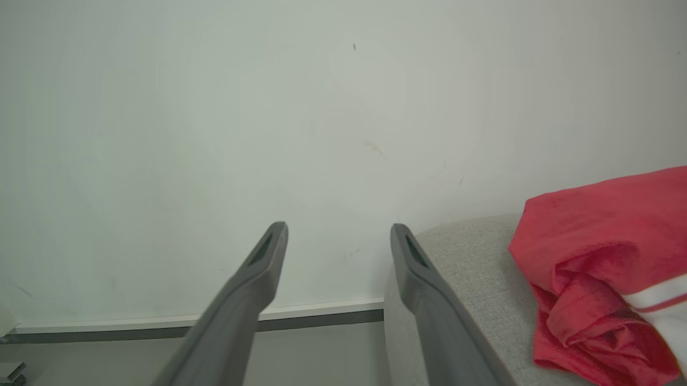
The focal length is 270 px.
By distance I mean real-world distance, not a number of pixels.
[request] need distance point (222,266) to point (439,113)
[reply] about 21.3 inches
[request] What's the depth of point (585,156) in this frame?
[reply] about 18.4 inches
[request] Is it point (222,266) or point (386,163) that's farther from the camera?
[reply] point (222,266)
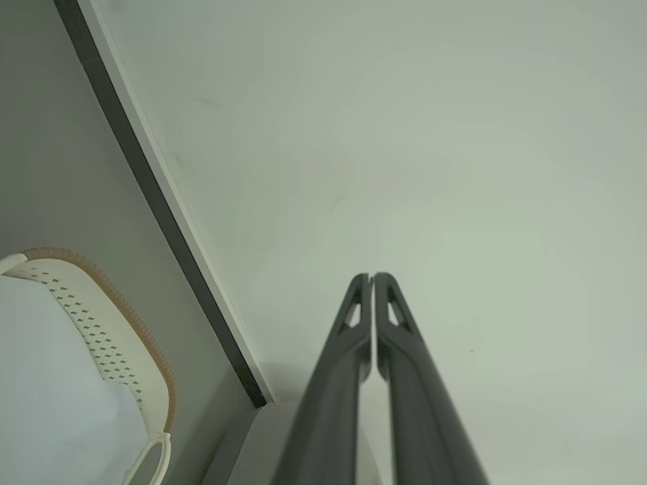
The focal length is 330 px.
[request] need distance point (623,262) to point (16,19)
[reply] about 42.2 inches
[request] What's the depth of point (16,19) in this frame?
[reply] about 19.6 inches
[request] Is it point (131,177) or point (291,355) that's farther from the camera?
[reply] point (291,355)
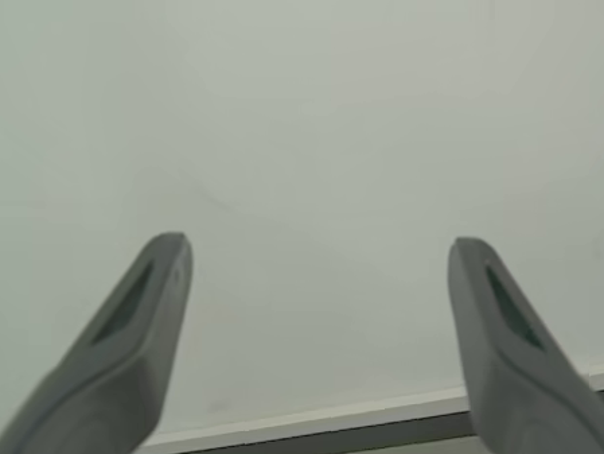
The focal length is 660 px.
[request] need distance point (106,406) to point (355,268)
[reply] about 23.8 inches
[request] What's the depth of point (355,268) in this frame?
[reply] about 26.8 inches
[request] Is it point (285,306) or point (331,127) that's farther from the camera?
[reply] point (285,306)
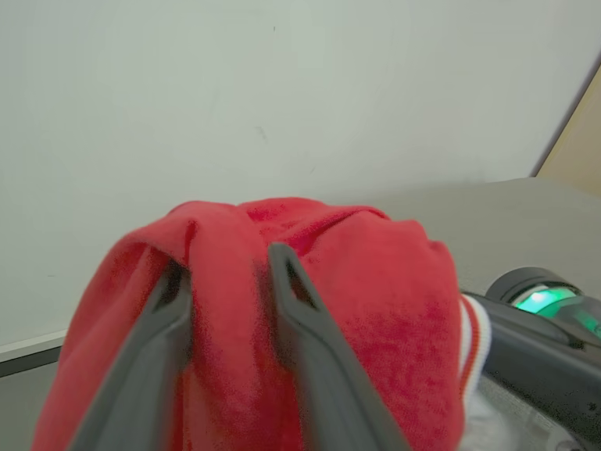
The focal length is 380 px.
[request] need distance point (416,23) to point (222,328)
[reply] about 34.2 inches
[request] What's the depth of point (12,301) in this frame?
[reply] about 20.3 inches
[request] Is it point (416,23) or point (5,444) that's farther from the camera?
[reply] point (416,23)
